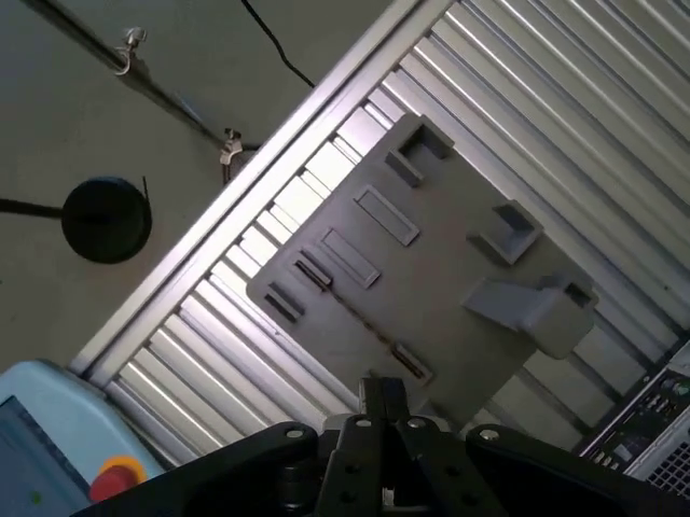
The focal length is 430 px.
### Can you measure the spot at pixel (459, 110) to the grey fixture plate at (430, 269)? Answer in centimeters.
13.7 cm

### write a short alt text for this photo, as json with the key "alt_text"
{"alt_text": "view from above of a grey plate with slots and raised holders on a slatted metal table, with a black gripper at the bottom edge"}

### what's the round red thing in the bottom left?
a red push button

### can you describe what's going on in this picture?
a camera looks down at a slatted metal work surface holding a grey plate with slots and raised holders. a black gripper reaches in from the bottom, with a light blue control device on one side and part of some electronic equipment on the other. the grey floor shows beyond the table, with a metal pole and a round black object.

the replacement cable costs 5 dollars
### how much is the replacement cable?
the replacement cable costs 5 dollars.

